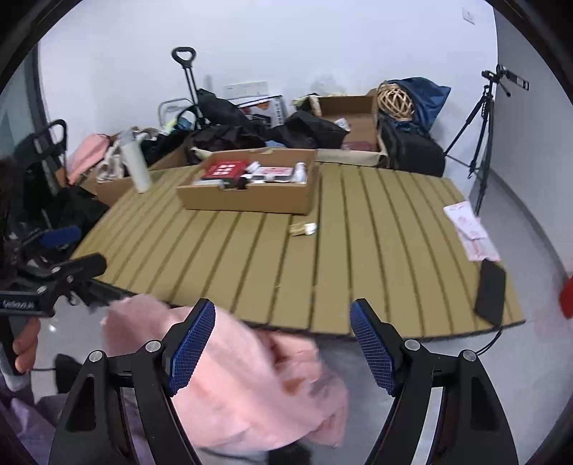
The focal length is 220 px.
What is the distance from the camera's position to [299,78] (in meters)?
0.880

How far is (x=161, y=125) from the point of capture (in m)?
1.133

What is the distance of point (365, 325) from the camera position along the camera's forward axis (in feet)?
0.298

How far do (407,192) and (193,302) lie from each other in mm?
566

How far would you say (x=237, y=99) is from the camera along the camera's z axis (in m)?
1.011

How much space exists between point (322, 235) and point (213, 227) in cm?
23.1

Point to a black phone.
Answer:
(491, 292)

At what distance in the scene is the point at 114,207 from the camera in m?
0.597

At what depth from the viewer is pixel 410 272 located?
0.340m

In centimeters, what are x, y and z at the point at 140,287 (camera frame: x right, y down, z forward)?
(-27.3, 8.6, 35.7)

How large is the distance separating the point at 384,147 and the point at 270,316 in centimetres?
69.5

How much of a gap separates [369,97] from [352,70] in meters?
0.399

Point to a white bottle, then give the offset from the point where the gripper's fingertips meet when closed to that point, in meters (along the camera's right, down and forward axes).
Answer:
(135, 168), offset (-0.478, -0.278, 0.441)

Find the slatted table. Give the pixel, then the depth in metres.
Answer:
(358, 250), 0.386 metres

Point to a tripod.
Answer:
[484,125]

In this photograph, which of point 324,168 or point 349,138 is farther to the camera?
point 349,138

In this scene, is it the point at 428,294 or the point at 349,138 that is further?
the point at 349,138

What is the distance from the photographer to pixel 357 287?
1.086 ft

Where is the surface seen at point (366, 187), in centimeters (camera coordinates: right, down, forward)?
(22.2, -14.6, 53.7)

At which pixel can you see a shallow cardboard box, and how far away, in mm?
[251,200], 460 mm

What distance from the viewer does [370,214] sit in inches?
18.05

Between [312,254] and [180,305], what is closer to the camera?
[180,305]
